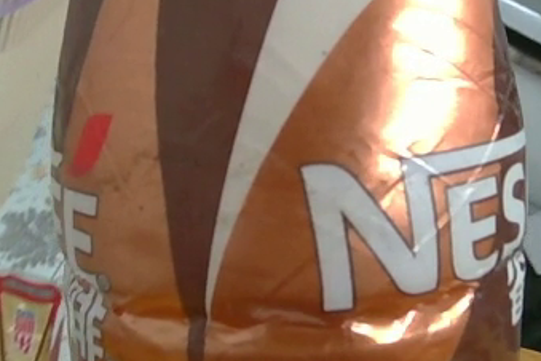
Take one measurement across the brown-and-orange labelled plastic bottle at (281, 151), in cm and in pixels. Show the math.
Physical size ≈ 4.9 cm
Edges: (55, 151), (524, 151)
Size in pixels = 524 - 55 = 469 px
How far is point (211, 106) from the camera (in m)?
0.06
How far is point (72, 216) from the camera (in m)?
0.06
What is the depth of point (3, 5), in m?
0.30
